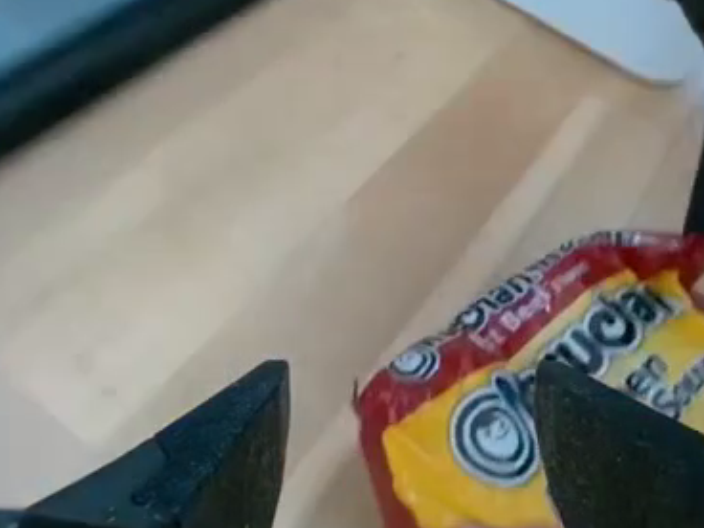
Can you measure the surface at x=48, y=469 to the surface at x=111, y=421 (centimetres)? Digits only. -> 2
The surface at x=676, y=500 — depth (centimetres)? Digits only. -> 7
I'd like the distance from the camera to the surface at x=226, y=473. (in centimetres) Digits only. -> 7
